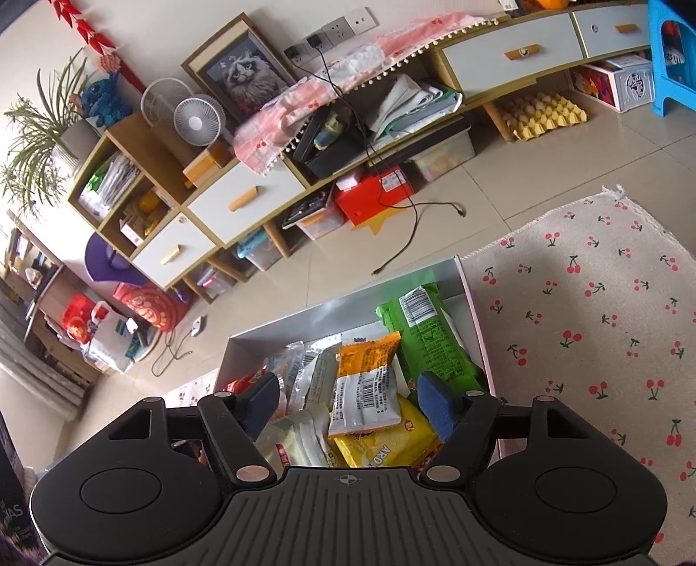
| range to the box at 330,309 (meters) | 0.298 |
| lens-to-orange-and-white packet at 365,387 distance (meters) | 0.200 |
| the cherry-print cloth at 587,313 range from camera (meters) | 0.193 |
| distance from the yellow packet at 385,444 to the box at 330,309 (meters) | 0.149 |
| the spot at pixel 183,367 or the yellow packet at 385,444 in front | yellow packet at 385,444 |
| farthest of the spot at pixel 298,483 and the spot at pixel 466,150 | spot at pixel 466,150 |
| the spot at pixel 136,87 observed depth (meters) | 0.822 |
